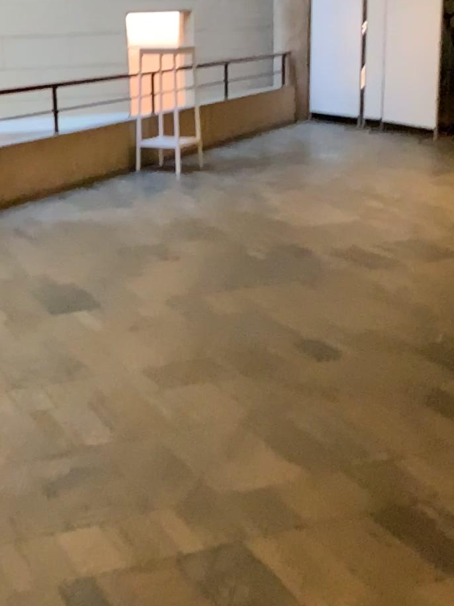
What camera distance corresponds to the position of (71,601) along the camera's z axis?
9.18ft

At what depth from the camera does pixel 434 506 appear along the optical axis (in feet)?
11.1

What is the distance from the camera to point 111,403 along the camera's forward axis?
4265 millimetres

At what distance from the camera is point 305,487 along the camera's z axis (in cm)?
353

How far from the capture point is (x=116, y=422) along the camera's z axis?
13.4 feet

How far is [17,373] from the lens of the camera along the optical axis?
4568 millimetres
